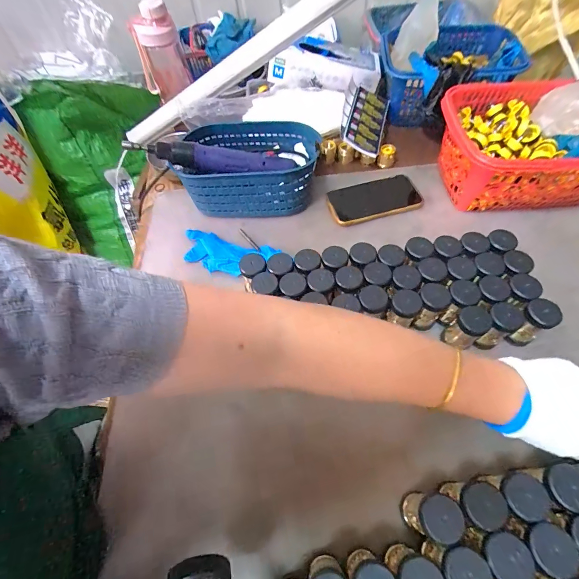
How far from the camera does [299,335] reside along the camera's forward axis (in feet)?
0.727

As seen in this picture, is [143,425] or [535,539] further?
[143,425]

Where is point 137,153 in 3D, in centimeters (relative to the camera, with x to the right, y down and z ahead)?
(-34.9, -31.3, 73.6)

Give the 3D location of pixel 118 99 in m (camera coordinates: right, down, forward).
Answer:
(-0.361, -0.401, 0.675)

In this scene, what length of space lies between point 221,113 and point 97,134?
1.087ft

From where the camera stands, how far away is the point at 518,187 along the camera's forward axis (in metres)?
0.454

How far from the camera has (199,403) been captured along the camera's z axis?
0.389 metres

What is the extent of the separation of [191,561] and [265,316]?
0.188 m

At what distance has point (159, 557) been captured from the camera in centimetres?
33.6

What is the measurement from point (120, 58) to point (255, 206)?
49.6 cm

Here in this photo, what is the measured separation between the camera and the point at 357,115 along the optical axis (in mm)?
572

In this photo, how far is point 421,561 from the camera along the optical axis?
0.824 ft

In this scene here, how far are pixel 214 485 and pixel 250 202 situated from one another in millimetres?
393

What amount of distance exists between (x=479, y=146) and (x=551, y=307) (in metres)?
0.242

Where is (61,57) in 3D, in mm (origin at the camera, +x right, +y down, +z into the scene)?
(-486, -494, 682)

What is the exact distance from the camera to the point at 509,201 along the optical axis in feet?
1.581

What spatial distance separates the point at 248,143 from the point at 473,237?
1.286 feet

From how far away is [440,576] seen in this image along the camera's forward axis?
0.803 ft

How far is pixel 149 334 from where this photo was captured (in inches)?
7.33

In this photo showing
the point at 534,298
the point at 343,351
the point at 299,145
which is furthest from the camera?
the point at 299,145

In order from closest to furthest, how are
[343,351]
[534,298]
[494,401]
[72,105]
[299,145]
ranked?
1. [343,351]
2. [494,401]
3. [534,298]
4. [299,145]
5. [72,105]

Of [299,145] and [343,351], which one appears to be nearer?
[343,351]

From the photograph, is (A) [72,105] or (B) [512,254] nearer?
(B) [512,254]
